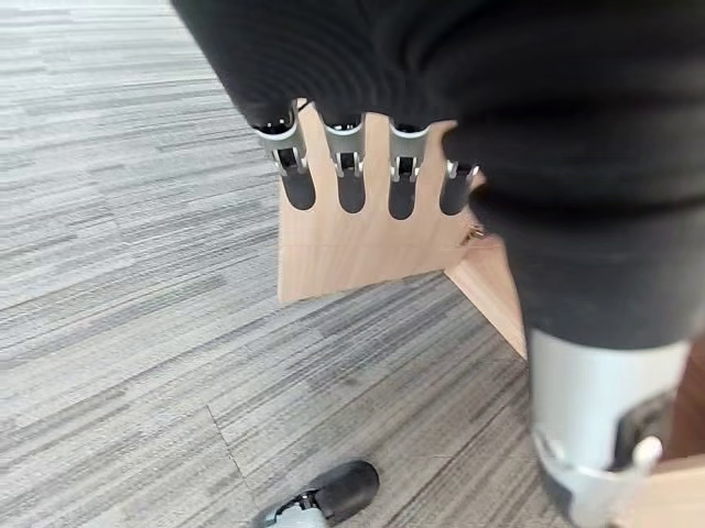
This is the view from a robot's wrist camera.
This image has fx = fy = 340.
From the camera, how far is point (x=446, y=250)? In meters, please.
0.621 meters
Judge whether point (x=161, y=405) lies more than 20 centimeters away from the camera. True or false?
true
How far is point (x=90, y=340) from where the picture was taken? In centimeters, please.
48.0 centimeters
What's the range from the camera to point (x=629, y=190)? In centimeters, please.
5.0 centimeters
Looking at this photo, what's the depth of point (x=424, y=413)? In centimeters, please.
54.0 centimeters
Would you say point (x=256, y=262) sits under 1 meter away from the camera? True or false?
true
